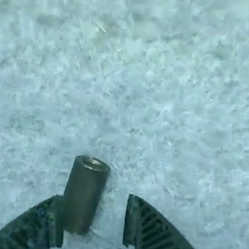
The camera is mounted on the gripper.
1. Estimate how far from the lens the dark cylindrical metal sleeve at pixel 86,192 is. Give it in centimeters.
14.8 cm
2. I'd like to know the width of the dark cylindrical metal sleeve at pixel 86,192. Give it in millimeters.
17 mm
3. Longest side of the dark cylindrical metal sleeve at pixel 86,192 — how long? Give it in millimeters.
37 mm
